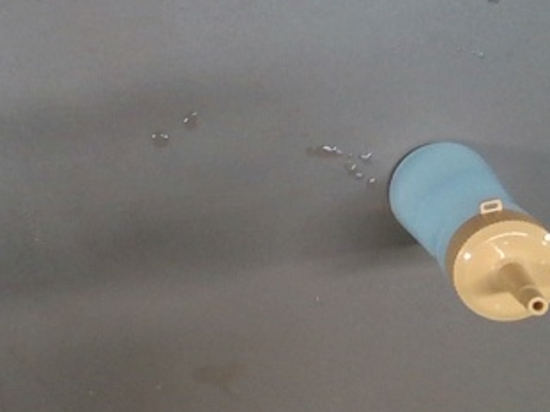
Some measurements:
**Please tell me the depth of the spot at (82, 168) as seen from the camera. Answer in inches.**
It's roughly 19.7 inches from the lens.

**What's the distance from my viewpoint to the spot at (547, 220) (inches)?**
The spot at (547, 220) sits about 20.0 inches away.

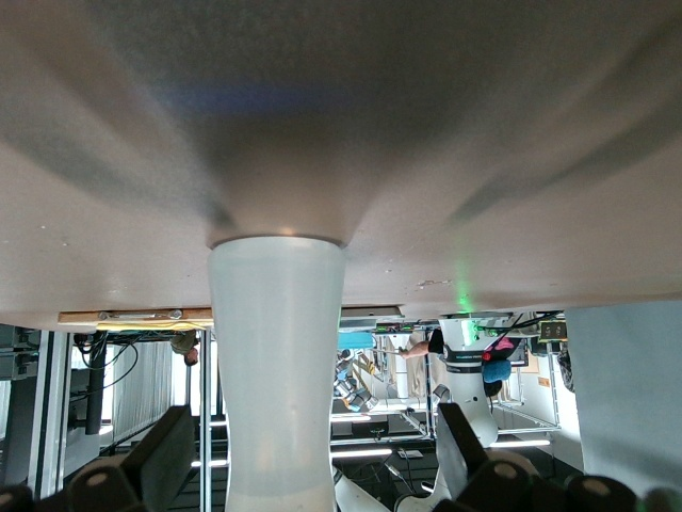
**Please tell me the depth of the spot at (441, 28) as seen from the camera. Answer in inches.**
It's roughly 2.4 inches from the lens.

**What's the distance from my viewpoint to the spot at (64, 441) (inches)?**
The spot at (64, 441) sits about 43.1 inches away.

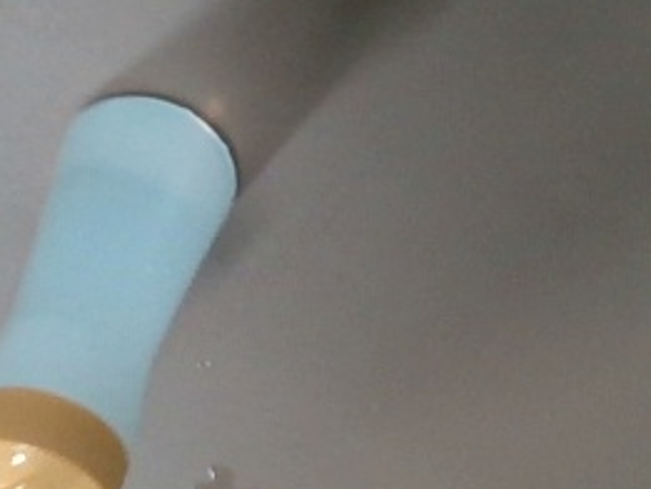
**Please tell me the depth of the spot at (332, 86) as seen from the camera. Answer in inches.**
It's roughly 14.1 inches from the lens.

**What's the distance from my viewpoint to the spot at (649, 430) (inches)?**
The spot at (649, 430) sits about 18.4 inches away.

